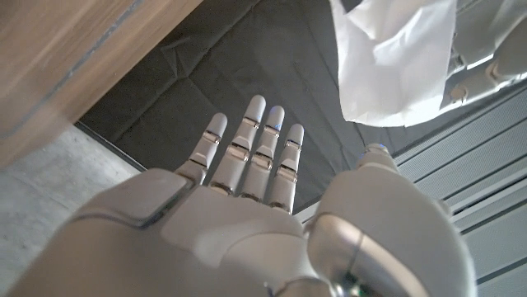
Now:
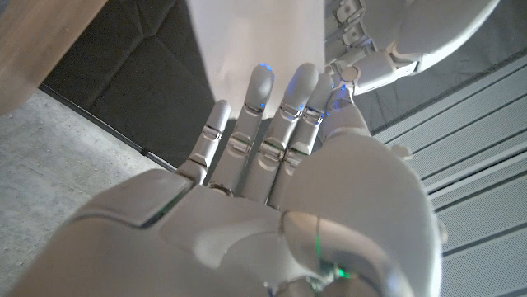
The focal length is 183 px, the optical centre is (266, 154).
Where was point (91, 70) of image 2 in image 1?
[125, 107]
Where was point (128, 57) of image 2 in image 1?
[160, 95]
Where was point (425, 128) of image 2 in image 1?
[426, 156]
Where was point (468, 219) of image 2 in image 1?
[485, 248]
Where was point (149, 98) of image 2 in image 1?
[174, 132]
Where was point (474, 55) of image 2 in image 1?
hidden
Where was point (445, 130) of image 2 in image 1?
[446, 158]
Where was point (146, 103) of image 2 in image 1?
[171, 136]
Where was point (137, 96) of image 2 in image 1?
[163, 130]
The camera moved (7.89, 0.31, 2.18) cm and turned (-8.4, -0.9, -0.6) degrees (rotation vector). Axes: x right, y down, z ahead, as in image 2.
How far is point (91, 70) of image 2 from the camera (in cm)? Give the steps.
Same point in image 1: (125, 107)
Lens distortion: small, but non-square pixels can throw off triangulation
Depth by eye ~ 54.9 cm
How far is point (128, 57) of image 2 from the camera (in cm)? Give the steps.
Same point in image 1: (160, 95)
Lens distortion: small, but non-square pixels can throw off triangulation
Depth by eye ~ 53.9 cm
